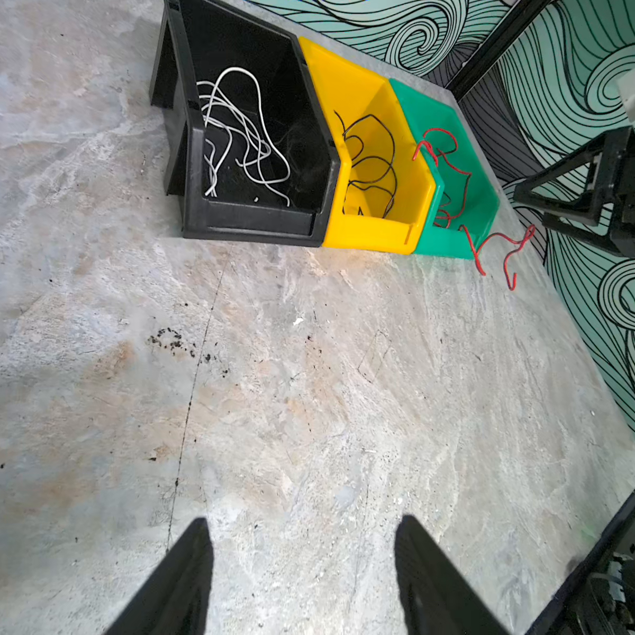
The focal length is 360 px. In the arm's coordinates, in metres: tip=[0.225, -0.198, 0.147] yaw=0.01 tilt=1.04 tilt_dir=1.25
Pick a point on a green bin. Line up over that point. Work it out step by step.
Green bin: pixel (446, 243)
Where the gripper would land: (179, 533)
Offset right in the picture ≈ 0.255 m
Offset up in the picture ≈ 0.274 m
Picture right, in the arm's axes = (cos(yaw), sin(yaw)) = (cos(0.01), sin(0.01)) = (1.000, 0.010)
Picture up, in the arm's axes = (-sin(yaw), cos(yaw)) = (-0.010, 1.000)
Move = offset right × picture right + offset up × picture up = 0.255 × (1.000, 0.010) + 0.274 × (-0.010, 1.000) = (0.252, 0.277) m
New position = tip + move = (0.225, -0.198) + (0.252, 0.277) = (0.477, 0.079) m
Length of the move = √(0.252² + 0.277²) = 0.374 m
Lined up before moving (within 0.02 m)? 0.374 ≥ 0.02, so no
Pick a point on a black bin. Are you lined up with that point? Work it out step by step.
Black bin: pixel (213, 38)
Where the gripper would land: (179, 533)
Offset right in the picture ≈ -0.038 m (as if seen from straight overhead; perspective puts the point's pixel right of the landing spot)
Offset up in the picture ≈ 0.347 m
Picture right, in the arm's axes = (cos(yaw), sin(yaw)) = (cos(0.01), sin(0.01)) = (1.000, 0.010)
Picture up, in the arm's axes = (-sin(yaw), cos(yaw)) = (-0.010, 1.000)
Move = offset right × picture right + offset up × picture up = -0.038 × (1.000, 0.010) + 0.347 × (-0.010, 1.000) = (-0.041, 0.347) m
New position = tip + move = (0.225, -0.198) + (-0.041, 0.347) = (0.184, 0.149) m
Length of the move = √((-0.041)² + 0.347²) = 0.349 m
Lined up (within 0.02 m)? 0.349 ≥ 0.02, so no
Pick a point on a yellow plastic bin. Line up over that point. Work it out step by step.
Yellow plastic bin: pixel (386, 197)
Where the gripper would land: (179, 533)
Offset right in the picture ≈ 0.167 m
Offset up in the picture ≈ 0.299 m
Picture right, in the arm's axes = (cos(yaw), sin(yaw)) = (cos(0.01), sin(0.01)) = (1.000, 0.010)
Picture up, in the arm's axes = (-sin(yaw), cos(yaw)) = (-0.010, 1.000)
Move = offset right × picture right + offset up × picture up = 0.167 × (1.000, 0.010) + 0.299 × (-0.010, 1.000) = (0.164, 0.301) m
New position = tip + move = (0.225, -0.198) + (0.164, 0.301) = (0.389, 0.103) m
Length of the move = √(0.164² + 0.301²) = 0.343 m
Lined up before moving (within 0.02 m)? 0.343 ≥ 0.02, so no
